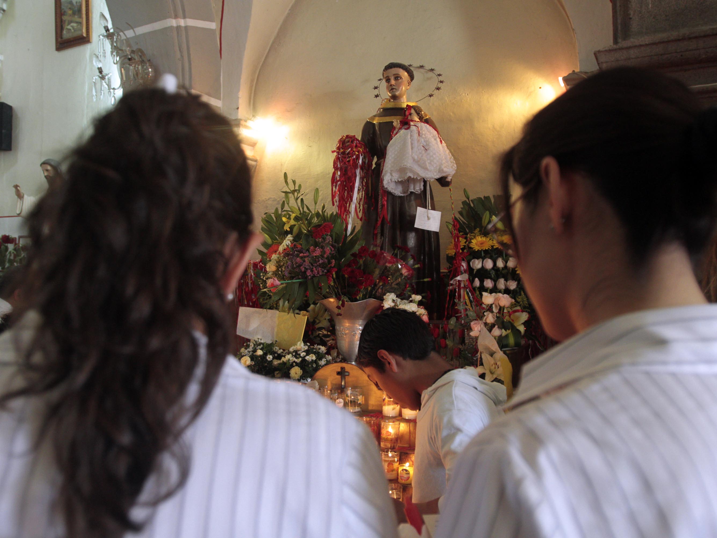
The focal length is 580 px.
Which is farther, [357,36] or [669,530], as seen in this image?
[357,36]

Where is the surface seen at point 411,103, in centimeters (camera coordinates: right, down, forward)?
(39, -120, 425)

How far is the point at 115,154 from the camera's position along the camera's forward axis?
0.51 m

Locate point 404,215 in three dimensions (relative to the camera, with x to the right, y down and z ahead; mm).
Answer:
(325, -377, 4111)

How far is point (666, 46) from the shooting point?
244 centimetres

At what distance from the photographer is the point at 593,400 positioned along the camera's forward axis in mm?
570

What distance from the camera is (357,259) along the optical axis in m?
3.38

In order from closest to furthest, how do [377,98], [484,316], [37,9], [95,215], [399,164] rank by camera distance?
1. [95,215]
2. [484,316]
3. [399,164]
4. [377,98]
5. [37,9]

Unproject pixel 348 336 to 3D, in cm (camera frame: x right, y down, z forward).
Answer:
(-5, 36, 316)

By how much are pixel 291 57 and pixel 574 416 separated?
18.2 feet

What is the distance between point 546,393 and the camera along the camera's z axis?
27.3 inches

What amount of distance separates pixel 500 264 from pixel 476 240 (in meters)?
0.25

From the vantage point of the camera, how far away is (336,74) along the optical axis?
5417 mm

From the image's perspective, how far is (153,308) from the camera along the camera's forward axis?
1.64ft

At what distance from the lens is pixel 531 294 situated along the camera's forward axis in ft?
2.60

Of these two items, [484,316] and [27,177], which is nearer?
[484,316]

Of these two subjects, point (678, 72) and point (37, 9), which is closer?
point (678, 72)

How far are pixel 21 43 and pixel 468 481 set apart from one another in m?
8.89

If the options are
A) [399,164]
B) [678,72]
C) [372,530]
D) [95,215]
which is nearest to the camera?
[95,215]

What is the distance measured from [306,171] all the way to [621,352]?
512 cm

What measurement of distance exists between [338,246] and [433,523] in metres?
2.31

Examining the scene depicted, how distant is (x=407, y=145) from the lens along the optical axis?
3.91 metres

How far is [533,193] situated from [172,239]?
46 centimetres
